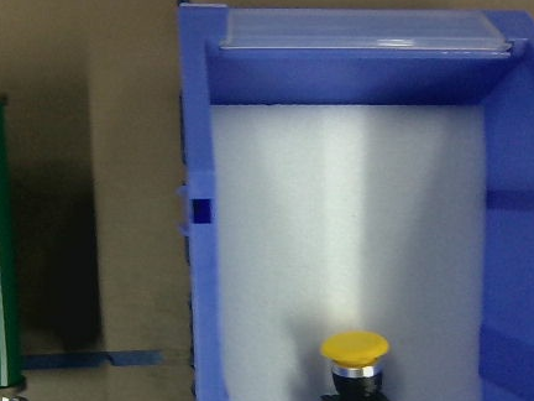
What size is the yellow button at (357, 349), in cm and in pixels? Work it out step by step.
Actual span ≈ 3.8 cm
Edge pixels: (322, 349), (388, 349)
Span in pixels = 388 - 322 = 66 px
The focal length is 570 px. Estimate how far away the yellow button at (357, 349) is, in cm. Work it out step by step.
Distance from the camera = focal length × actual span / span in pixels = 570 × 3.8 / 66 = 32.8 cm
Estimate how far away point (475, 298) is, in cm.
36.1
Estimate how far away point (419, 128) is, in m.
0.35
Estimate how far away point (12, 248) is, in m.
0.31
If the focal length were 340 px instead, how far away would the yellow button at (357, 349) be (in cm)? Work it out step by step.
Distance from the camera = focal length × actual span / span in pixels = 340 × 3.8 / 66 = 19.6 cm
